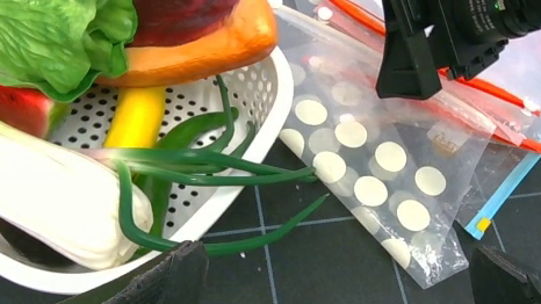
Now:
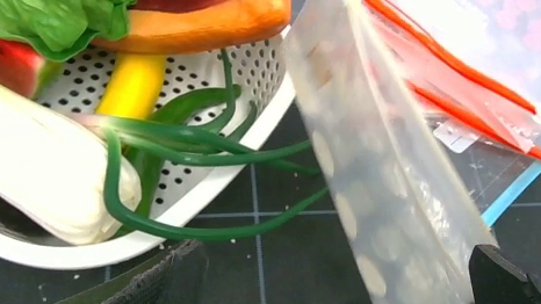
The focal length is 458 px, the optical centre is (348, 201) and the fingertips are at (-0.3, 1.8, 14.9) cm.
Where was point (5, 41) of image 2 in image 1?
[16, 88]
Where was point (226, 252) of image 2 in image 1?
[238, 266]
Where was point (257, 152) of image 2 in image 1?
[257, 168]
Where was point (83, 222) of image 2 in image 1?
[101, 247]
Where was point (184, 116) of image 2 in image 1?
[186, 142]
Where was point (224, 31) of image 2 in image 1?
[217, 59]
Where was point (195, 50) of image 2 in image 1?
[192, 79]
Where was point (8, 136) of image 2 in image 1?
[27, 175]
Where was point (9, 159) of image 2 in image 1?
[29, 196]
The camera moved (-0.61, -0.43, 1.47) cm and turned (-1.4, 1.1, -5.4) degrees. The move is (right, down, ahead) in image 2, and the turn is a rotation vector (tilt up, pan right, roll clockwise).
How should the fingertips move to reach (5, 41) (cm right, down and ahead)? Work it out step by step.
In image 1: (16, 88)
Lens distortion: small
With the camera's turn undone = (16, 88) rotated by (1.4, -1.1, 5.4) degrees = (13, 42)
Disparity in x = 13 - 5 = 8 px, too small to triangulate
Estimated depth ~ 26.8 cm
Right of the camera ~ -20.4 cm
Down from the camera ~ -9.6 cm
From the fingertips = (right, down, depth) - fingertips = (-20.4, -9.6, 26.8) - (-0.3, 1.8, 14.9) = (-20.1, -11.4, 11.9) cm
If I closed now, would that point be between the fingertips? no
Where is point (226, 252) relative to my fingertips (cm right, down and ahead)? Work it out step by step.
In image 1: (238, 266)
Lens distortion: small
With the camera's turn undone = (238, 266) rotated by (1.4, -1.1, 5.4) degrees = (224, 244)
Disparity in y = 244 - 252 = -8 px, too small to triangulate
Estimated depth ~ 33.6 cm
Right of the camera = (x - centre x) * depth / focal length = (226 - 348) * 33.6 / 458 = -9.0 cm
Down from the camera = (y - centre y) * depth / focal length = (252 - 201) * 33.6 / 458 = 3.7 cm
From the fingertips = (right, down, depth) - fingertips = (-9.0, 3.7, 33.6) - (-0.3, 1.8, 14.9) = (-8.7, 1.9, 18.7) cm
If I closed now, would that point be between the fingertips? no
